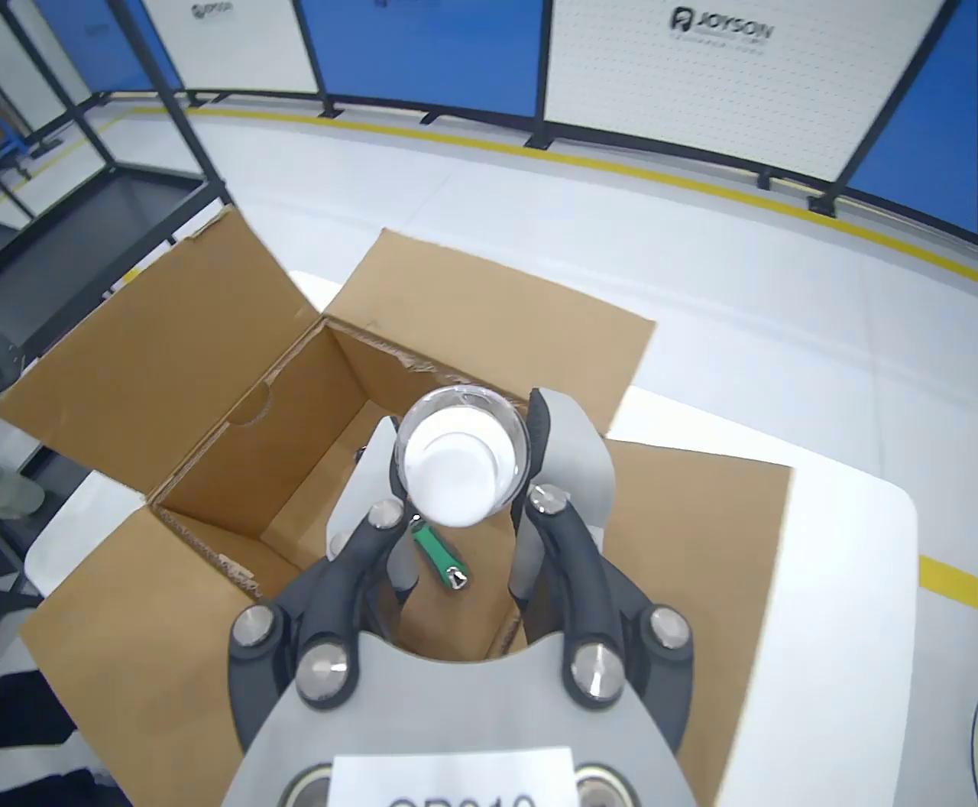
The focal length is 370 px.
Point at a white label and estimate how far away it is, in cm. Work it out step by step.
Location: (458, 776)
Edges: (331, 776), (575, 776)
Span in pixels = 575 − 331 = 244 px
Actual span ≈ 3.3 cm
Depth = focal length × actual span ÷ span in pixels = 370 × 3.3 ÷ 244 = 5.0 cm
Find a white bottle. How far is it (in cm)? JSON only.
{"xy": [458, 467], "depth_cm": 8.5}
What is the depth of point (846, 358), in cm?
126.5
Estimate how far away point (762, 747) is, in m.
0.31
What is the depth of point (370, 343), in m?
0.37
